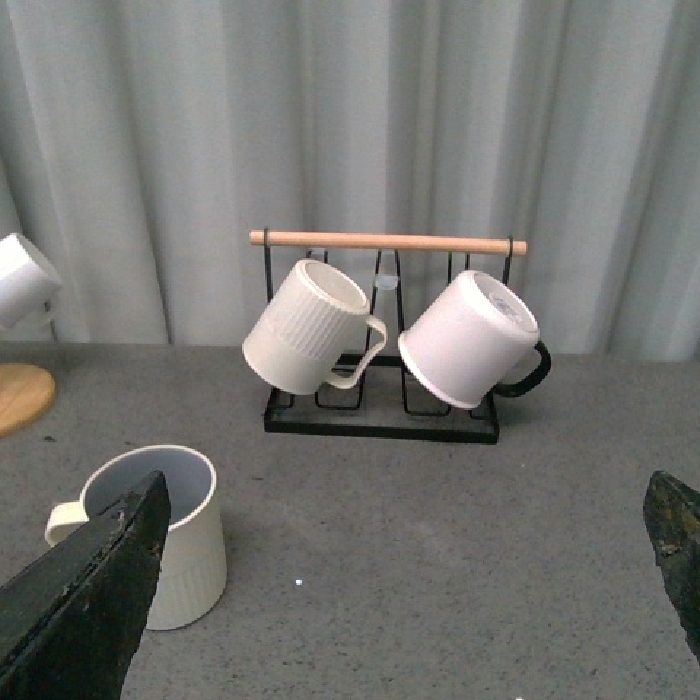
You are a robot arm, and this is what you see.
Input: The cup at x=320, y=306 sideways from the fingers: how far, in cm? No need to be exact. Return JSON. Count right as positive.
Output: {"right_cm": -3}
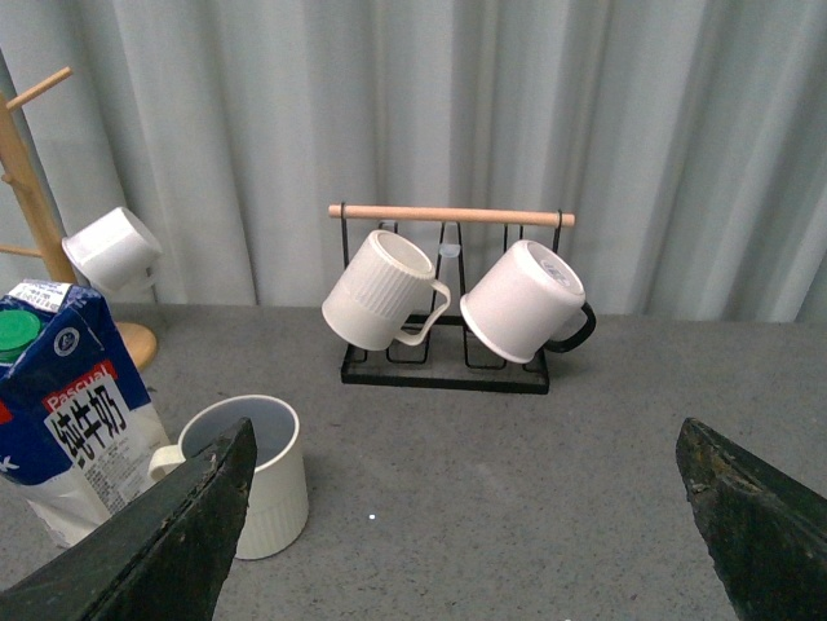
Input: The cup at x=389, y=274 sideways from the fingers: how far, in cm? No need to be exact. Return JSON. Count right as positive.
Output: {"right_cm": -3}
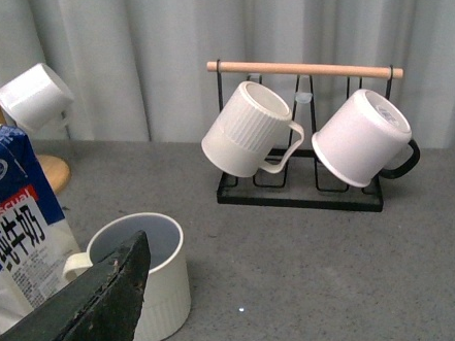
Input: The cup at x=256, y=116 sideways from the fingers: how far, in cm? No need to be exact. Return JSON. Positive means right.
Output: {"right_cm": -3}
